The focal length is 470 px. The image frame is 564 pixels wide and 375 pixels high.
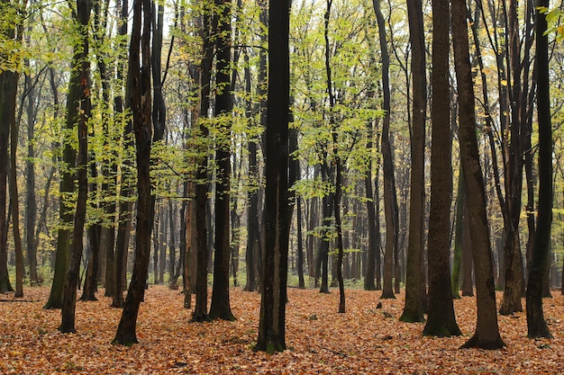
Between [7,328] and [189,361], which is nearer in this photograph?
[189,361]

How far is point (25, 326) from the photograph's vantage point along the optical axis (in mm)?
10578

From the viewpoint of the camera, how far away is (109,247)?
57.5ft

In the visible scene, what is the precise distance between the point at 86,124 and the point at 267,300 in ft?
17.7

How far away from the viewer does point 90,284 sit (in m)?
16.3

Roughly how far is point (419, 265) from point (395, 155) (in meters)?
29.0

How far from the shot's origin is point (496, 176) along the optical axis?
49.8 ft

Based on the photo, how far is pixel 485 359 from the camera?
326 inches

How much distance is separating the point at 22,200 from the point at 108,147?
134ft

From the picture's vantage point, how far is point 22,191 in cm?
4269

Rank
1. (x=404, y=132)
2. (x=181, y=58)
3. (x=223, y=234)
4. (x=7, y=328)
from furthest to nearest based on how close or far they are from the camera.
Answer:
(x=404, y=132) > (x=181, y=58) > (x=223, y=234) > (x=7, y=328)

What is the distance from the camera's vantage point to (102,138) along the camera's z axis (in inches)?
573

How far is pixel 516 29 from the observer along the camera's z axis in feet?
45.9

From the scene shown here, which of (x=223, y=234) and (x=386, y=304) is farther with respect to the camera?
(x=386, y=304)

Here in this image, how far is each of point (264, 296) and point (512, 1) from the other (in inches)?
427

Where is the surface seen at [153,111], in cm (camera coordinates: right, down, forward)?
(-425, -251, 1567)

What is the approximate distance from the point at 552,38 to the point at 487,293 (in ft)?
50.3

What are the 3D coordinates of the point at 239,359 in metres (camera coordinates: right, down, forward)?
(-0.76, 3.05, 8.38)

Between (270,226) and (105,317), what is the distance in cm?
671

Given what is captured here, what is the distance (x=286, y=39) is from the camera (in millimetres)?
9172

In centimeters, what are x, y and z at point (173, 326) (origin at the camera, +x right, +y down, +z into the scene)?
(-273, 351, 1188)

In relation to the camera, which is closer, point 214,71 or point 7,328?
point 7,328

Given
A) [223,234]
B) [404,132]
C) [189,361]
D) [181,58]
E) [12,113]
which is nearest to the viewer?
[189,361]
